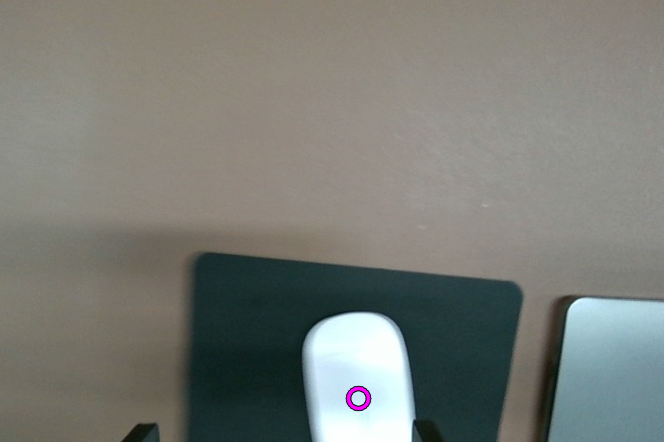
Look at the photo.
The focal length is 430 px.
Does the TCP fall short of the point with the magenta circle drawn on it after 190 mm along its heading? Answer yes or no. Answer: No.
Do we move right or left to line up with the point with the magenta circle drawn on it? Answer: Looks like right.
